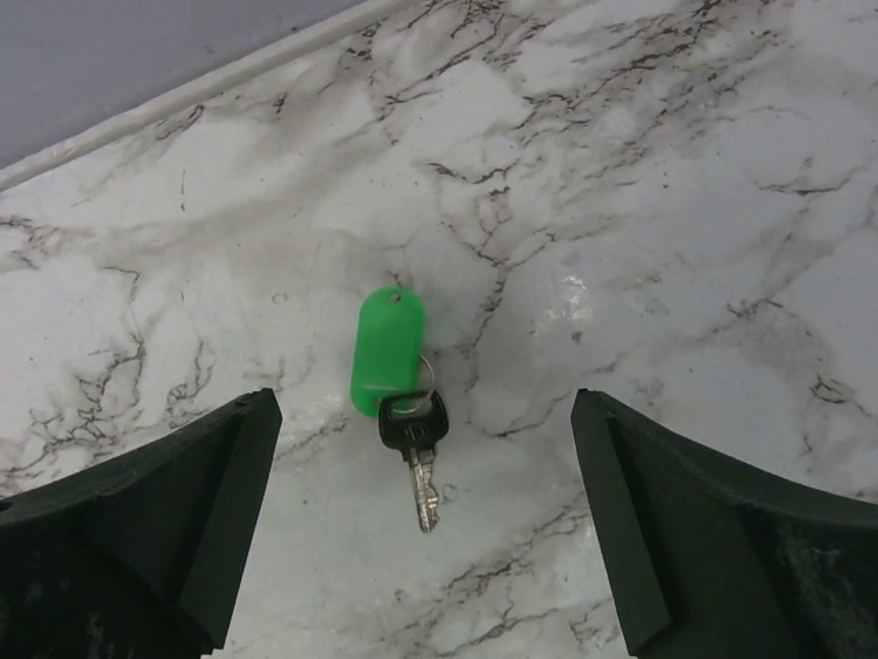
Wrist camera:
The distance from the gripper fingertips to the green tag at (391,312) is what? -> Roughly 43 millimetres.
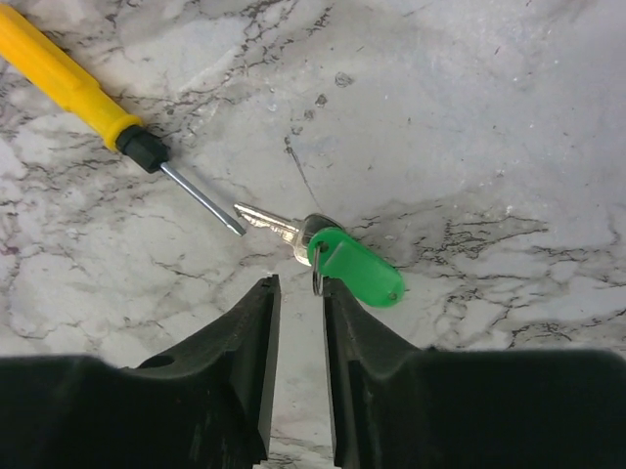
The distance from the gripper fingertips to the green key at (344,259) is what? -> Roughly 27 millimetres.
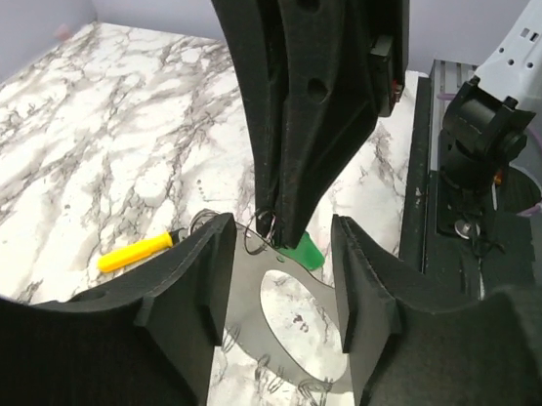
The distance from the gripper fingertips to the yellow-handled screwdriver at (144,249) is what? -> Roughly 335 millimetres.
